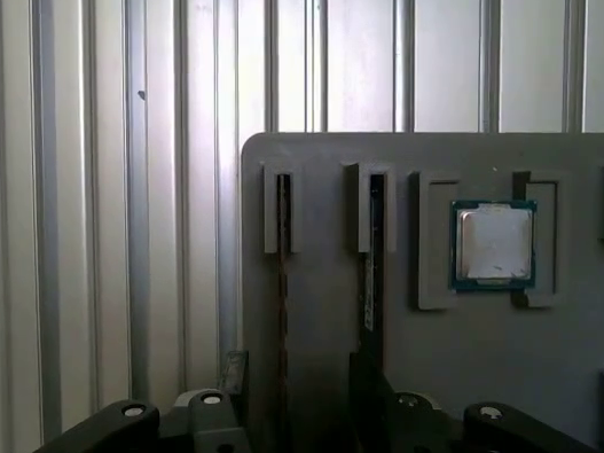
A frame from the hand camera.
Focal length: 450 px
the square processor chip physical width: 3 centimeters.
